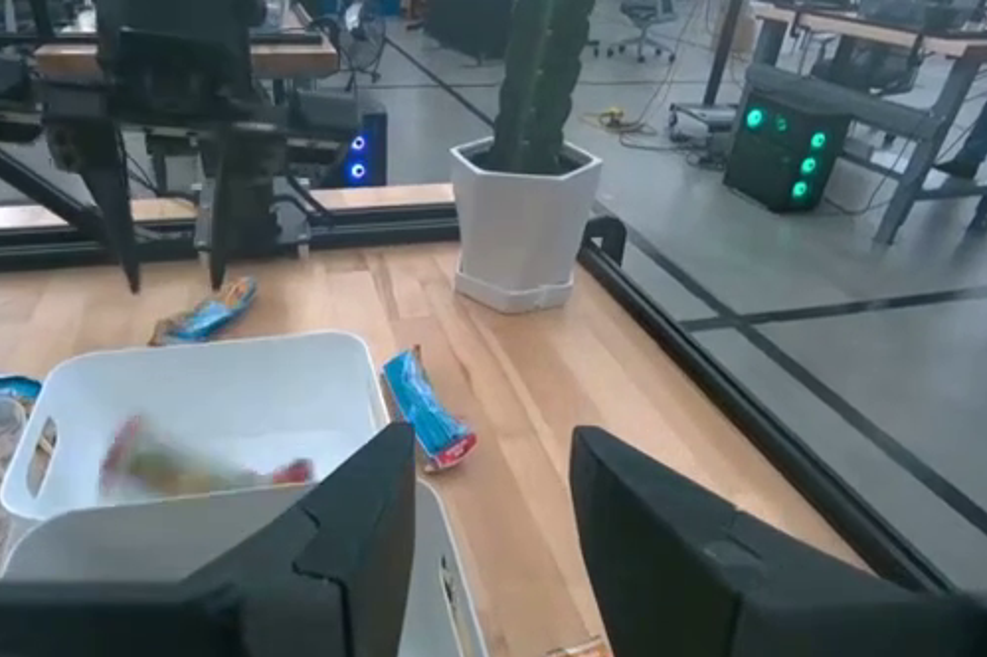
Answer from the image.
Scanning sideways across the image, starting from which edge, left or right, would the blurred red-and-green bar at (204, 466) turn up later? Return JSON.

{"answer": "right"}

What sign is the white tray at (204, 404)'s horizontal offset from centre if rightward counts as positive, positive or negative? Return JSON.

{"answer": "negative"}

